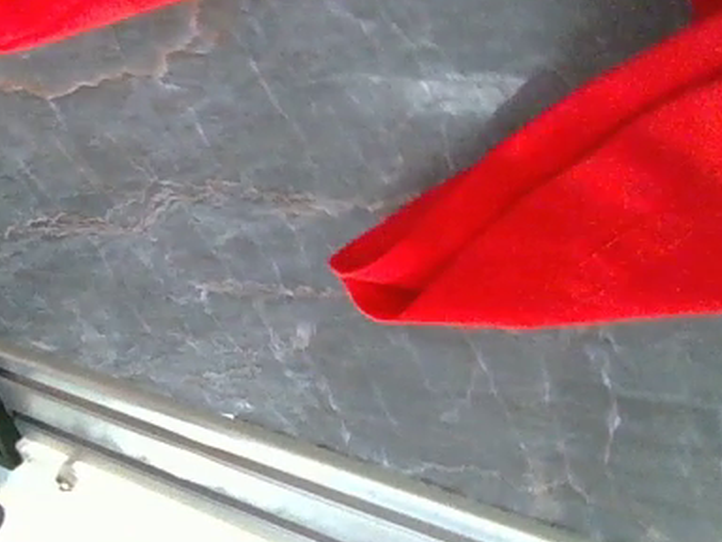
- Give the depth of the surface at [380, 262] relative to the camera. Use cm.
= 15.5
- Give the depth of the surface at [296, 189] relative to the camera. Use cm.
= 16.6
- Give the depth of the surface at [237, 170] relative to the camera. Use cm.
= 17.0
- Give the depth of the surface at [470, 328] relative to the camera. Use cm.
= 16.7
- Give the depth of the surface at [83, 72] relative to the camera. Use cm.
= 17.4
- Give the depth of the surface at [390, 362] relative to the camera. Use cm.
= 18.5
